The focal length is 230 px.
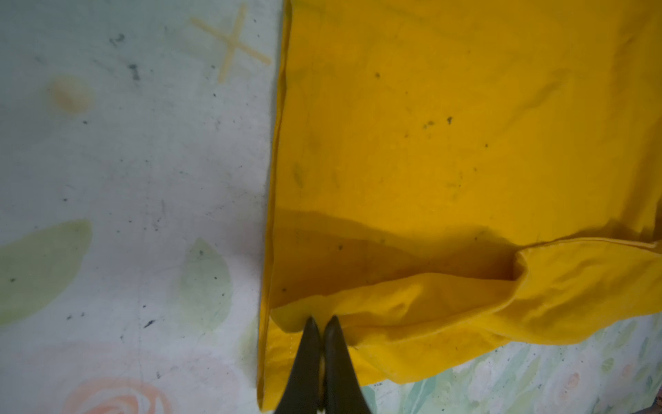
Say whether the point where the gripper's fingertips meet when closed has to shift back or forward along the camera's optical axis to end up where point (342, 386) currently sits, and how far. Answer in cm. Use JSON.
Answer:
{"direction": "back", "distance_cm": 3.3}

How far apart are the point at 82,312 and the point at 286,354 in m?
0.10

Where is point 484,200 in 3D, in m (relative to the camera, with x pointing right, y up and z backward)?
(0.114, -0.001, -0.163)

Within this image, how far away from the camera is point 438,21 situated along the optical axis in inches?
5.06

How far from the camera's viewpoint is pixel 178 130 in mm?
100

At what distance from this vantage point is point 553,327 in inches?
8.21

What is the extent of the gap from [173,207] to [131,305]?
1.85 inches

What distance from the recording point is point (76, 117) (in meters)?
0.09

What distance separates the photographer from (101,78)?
0.291 ft

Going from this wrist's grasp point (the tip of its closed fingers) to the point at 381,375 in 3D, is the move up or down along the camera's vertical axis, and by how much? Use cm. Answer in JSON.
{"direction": "down", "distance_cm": 6.5}

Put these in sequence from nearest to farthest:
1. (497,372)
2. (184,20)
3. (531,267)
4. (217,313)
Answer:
(184,20)
(217,313)
(531,267)
(497,372)

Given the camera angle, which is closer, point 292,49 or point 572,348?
point 292,49

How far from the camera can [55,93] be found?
85mm

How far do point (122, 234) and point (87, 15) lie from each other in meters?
0.08

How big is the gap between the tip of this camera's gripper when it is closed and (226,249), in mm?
59

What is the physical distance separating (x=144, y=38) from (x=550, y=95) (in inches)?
9.61

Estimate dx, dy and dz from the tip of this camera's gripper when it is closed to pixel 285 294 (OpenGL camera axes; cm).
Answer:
(-2.0, 0.1, -3.5)

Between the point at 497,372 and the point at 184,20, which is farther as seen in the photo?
the point at 497,372

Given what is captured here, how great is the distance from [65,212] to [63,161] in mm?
19

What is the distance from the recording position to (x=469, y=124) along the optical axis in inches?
5.79

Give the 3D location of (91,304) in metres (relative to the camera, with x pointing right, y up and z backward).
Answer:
(-0.101, -0.043, -0.101)

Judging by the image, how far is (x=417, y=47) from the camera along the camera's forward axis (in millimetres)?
127

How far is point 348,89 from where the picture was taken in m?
0.12

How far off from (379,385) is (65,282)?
190mm

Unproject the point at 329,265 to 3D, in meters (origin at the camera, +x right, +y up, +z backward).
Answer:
(0.004, -0.036, -0.134)

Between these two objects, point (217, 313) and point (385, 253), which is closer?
point (217, 313)

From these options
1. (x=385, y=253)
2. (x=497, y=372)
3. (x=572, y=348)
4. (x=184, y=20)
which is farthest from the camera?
(x=572, y=348)
